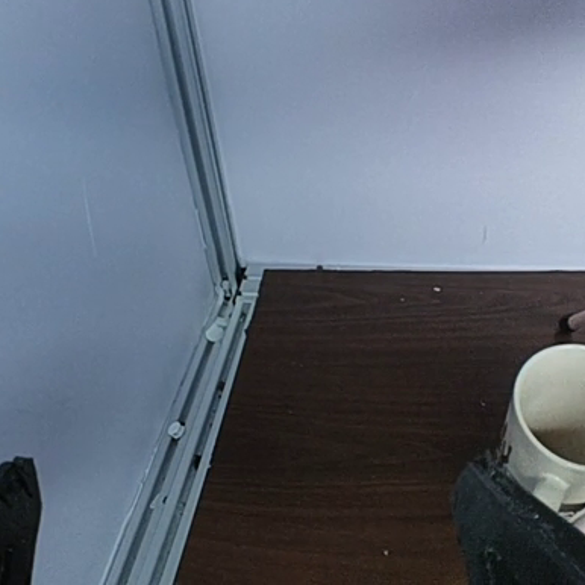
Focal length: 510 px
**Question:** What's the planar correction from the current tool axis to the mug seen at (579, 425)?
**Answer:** 228 mm to the right, 149 mm down

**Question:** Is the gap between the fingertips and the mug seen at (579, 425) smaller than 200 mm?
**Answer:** no

